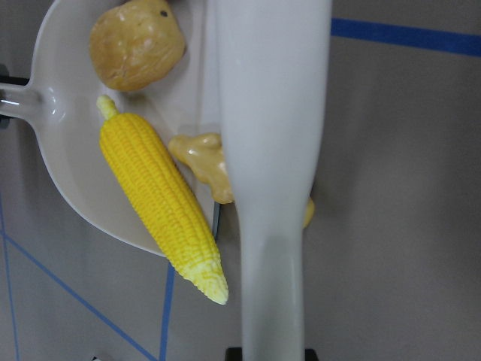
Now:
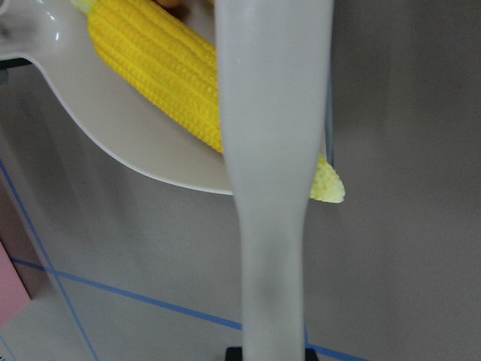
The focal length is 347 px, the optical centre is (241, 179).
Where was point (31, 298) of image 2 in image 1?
out of view
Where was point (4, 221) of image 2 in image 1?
out of view
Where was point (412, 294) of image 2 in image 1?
hidden
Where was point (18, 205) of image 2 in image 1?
out of view
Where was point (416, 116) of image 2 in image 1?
hidden
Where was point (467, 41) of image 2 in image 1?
hidden
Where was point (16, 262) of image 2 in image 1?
out of view
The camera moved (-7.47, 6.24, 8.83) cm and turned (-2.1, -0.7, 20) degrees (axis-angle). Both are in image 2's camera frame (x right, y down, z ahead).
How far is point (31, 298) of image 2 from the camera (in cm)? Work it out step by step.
In image 1: out of view, so can't triangulate
Depth ≈ 62.7 cm
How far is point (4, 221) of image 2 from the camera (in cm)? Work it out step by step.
In image 1: out of view, so can't triangulate
Depth ≈ 53.0 cm
